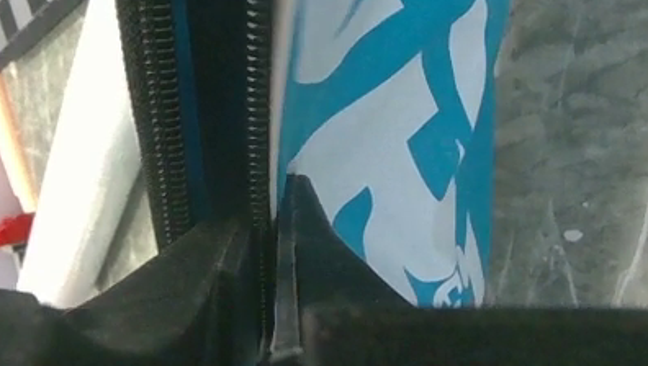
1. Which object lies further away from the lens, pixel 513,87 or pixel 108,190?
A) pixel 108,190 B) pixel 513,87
A
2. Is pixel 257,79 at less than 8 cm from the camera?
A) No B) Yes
A
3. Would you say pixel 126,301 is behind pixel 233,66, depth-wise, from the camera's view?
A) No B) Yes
A
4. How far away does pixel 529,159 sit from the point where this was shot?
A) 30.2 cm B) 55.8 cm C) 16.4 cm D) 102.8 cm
A
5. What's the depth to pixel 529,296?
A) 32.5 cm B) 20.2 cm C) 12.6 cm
A
